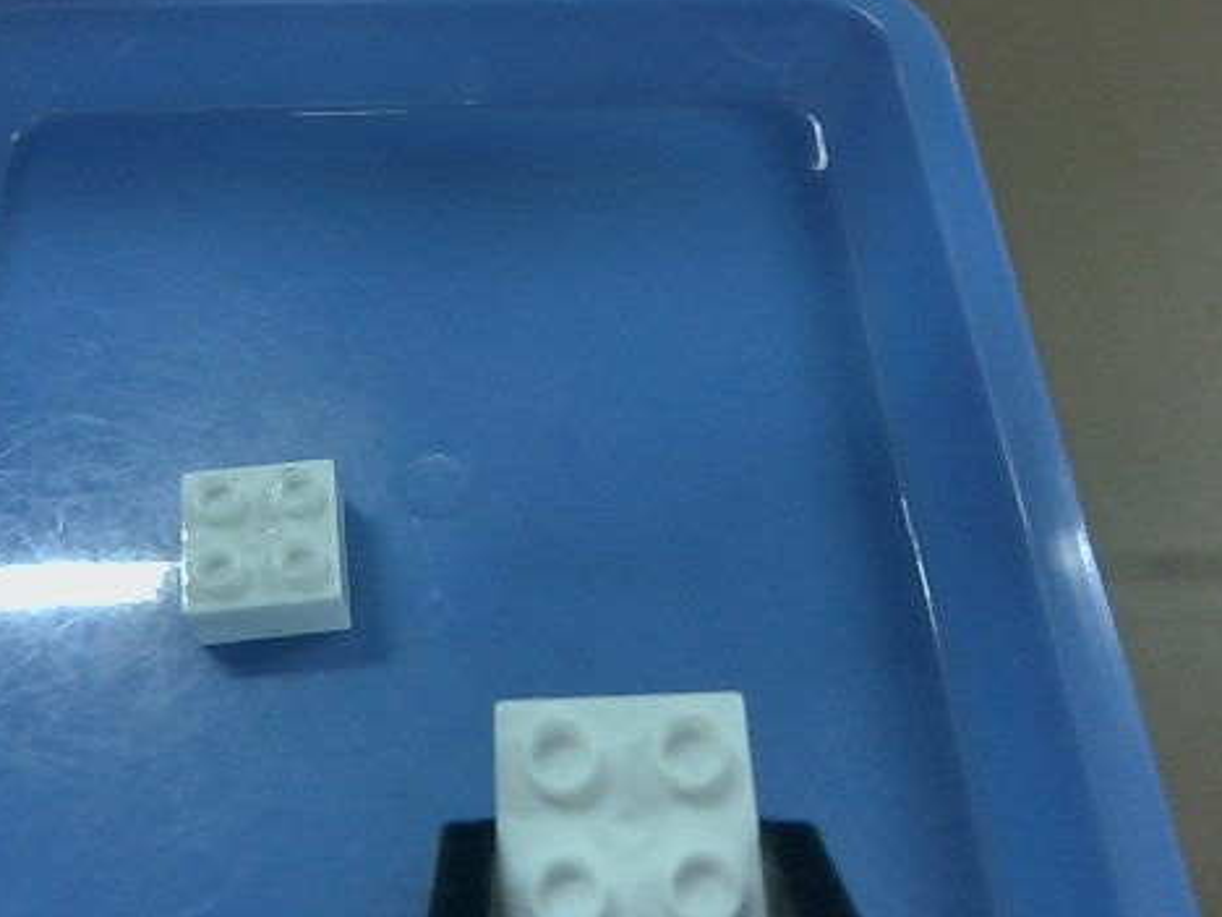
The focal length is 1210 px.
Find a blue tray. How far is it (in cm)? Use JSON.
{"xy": [612, 257], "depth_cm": 30.9}
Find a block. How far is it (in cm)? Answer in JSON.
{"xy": [627, 813], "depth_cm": 15.2}
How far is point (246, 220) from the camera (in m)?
0.31
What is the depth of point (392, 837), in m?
0.24
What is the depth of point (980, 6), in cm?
35.7
